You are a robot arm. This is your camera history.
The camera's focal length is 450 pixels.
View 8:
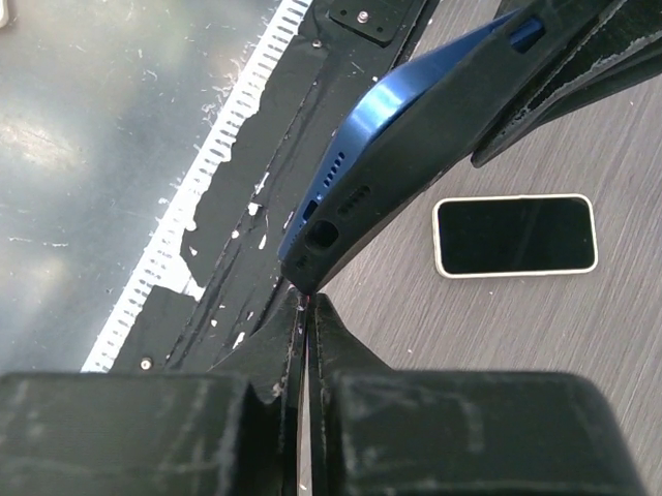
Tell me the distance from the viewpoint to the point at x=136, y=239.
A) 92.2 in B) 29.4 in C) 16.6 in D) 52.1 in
C)

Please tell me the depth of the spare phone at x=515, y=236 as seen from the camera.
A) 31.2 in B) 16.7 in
B)

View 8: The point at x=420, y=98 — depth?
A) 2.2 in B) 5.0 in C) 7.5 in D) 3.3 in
D)

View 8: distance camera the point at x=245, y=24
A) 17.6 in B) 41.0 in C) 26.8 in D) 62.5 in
A)

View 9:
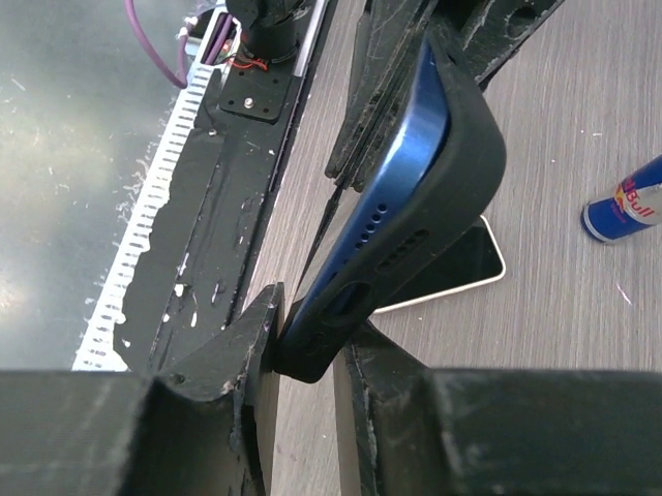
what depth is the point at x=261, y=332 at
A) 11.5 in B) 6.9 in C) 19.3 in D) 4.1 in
D)

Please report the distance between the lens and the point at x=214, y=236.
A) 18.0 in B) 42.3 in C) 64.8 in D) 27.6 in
A)

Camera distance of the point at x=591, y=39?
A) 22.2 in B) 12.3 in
A)

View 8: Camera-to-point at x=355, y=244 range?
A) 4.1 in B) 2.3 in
A)

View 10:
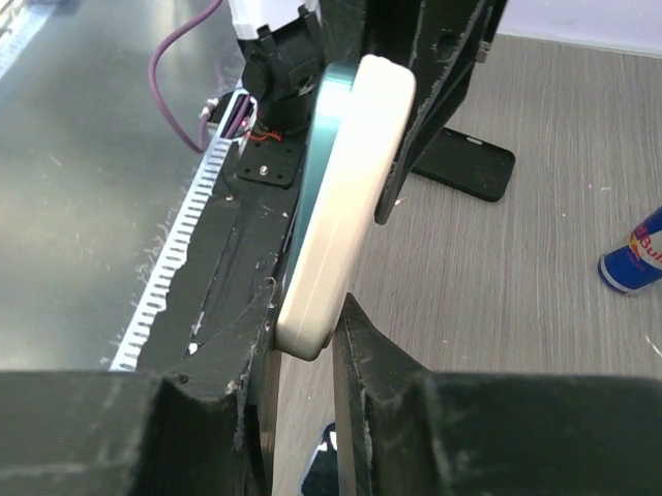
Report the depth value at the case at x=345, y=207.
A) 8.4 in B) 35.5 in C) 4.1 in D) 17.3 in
C)

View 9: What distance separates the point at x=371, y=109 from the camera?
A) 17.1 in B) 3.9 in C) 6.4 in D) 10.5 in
C)

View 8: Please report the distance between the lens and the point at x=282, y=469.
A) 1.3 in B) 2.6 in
B)

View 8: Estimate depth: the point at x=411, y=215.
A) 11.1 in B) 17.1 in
B)

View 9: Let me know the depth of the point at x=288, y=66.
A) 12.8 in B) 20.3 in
B)

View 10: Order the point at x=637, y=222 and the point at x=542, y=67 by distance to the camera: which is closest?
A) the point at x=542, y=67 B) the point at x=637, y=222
B)

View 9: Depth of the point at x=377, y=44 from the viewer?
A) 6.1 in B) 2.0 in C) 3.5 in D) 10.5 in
A)

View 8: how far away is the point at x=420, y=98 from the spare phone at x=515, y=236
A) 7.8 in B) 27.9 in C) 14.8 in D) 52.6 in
C)

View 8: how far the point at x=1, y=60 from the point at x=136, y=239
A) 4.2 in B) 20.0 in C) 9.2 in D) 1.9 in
C)

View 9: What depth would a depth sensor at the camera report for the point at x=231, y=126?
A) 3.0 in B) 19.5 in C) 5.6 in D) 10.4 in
B)

